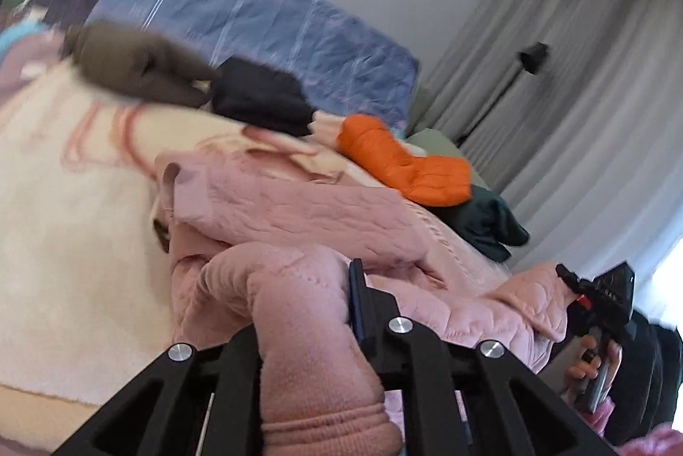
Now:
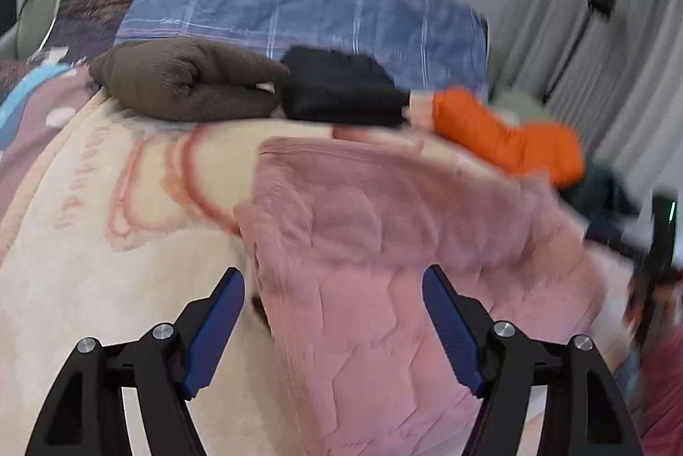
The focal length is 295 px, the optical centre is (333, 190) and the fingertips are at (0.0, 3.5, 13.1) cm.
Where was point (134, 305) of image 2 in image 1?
[73, 205]
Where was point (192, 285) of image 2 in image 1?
[115, 200]
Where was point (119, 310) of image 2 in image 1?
[61, 207]
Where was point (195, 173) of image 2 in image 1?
[133, 134]
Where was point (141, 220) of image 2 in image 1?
[89, 155]
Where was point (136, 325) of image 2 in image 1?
[72, 217]
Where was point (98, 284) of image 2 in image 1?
[49, 190]
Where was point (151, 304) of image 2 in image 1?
[86, 206]
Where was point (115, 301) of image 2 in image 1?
[60, 201]
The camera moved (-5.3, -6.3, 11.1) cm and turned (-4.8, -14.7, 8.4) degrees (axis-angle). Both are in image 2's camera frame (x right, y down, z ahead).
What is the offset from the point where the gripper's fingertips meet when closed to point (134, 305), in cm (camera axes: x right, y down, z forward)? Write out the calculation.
In image 1: (73, 205)
Lens distortion: too large to triangulate
Depth ≈ 19.1 cm
Right of the camera ≈ -16.6 cm
Down from the camera ≈ 9.6 cm
From the fingertips = (right, down, depth) - fingertips = (-16.6, 9.6, 19.1) - (0.0, 3.5, 13.1) = (-16.6, 6.1, 6.0) cm
Would closing now pinch that exact spot? no
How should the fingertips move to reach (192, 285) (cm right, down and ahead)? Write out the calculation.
In image 1: (115, 200)
Lens distortion: significant, but it mostly cancels in the depth
Without the rotation = (115, 200) rotated by (4.8, 14.7, -8.4) degrees = (217, 198)
Parallax in y = 198 - 285 = -87 px
Pixels from centre = 198 - 190 = 8 px
Depth = (focal length * move down - pixels from centre * move ahead) / parallax = (295 * (-6.3) - 8 * 11.1) / (-87) = (-1858.5 - 88.8) / (-87) = -1947.3 / (-87) = 22.4 cm
Right of the camera ≈ -12.1 cm
Down from the camera ≈ 8.2 cm
From the fingertips = (right, down, depth) - fingertips = (-12.1, 8.2, 22.4) - (0.0, 3.5, 13.1) = (-12.1, 4.7, 9.3) cm
Would closing now pinch that exact spot? no
